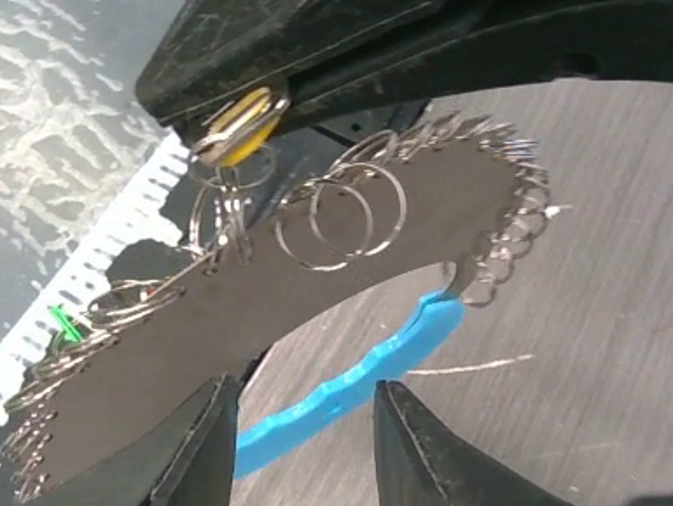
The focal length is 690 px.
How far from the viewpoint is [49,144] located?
43.6 centimetres

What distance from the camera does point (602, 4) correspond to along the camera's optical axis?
3.88 inches

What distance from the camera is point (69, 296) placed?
1.265 feet

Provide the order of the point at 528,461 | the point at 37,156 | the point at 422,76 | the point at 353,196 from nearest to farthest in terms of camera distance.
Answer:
the point at 422,76 → the point at 353,196 → the point at 528,461 → the point at 37,156

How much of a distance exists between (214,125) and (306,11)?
0.032m

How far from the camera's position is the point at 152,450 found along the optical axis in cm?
9.8

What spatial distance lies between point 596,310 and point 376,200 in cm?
26.9

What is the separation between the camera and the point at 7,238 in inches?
15.83

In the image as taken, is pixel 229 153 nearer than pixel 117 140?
Yes

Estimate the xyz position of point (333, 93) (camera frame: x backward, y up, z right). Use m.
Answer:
(-0.126, 0.028, -0.001)

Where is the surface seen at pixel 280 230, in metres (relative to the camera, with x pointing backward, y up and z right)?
(-0.163, 0.005, -0.013)

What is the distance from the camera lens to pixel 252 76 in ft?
0.411

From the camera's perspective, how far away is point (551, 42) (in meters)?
0.109

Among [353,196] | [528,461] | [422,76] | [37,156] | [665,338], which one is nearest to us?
[422,76]

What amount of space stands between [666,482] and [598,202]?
170 millimetres

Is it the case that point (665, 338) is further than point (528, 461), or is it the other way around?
point (665, 338)

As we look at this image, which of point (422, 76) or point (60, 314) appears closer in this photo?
point (422, 76)

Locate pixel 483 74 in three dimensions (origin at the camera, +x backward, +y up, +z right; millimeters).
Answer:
(-118, 30, 24)

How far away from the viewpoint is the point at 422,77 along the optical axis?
0.395 ft

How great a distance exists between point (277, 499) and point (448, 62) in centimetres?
27.5

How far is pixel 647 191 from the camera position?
43.6 cm

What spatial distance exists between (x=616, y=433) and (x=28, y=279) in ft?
1.106

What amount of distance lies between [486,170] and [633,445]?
0.811 ft
